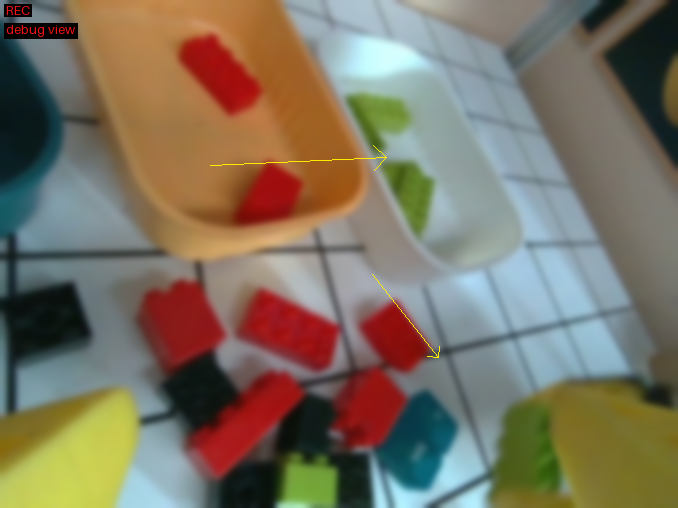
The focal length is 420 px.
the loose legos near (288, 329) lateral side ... Left.
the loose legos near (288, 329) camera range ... 27cm.
